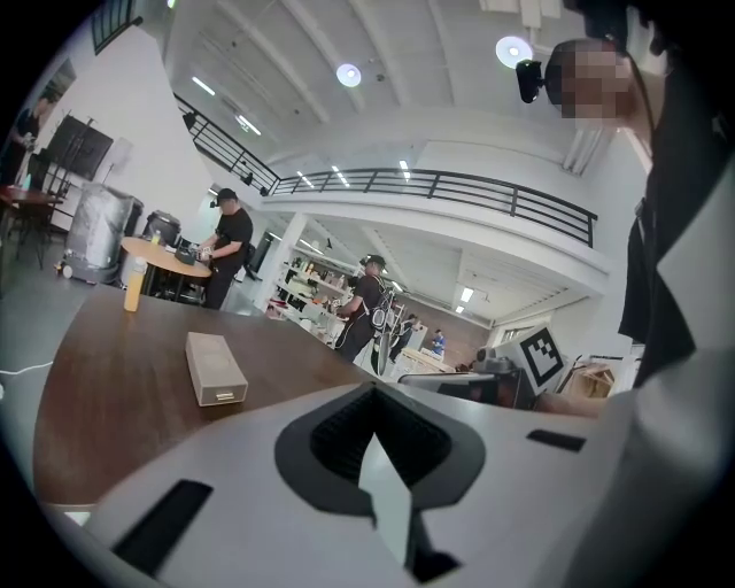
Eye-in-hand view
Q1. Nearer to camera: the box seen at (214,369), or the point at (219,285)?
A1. box seen at (214,369)

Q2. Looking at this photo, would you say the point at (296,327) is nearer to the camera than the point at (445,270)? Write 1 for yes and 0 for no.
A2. 1

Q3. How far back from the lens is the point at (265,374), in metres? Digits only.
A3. 0.52

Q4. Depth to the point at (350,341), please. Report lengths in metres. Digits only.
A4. 1.60

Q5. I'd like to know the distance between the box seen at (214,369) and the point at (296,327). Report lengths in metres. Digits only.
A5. 0.85

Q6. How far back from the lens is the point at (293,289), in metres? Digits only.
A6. 2.98

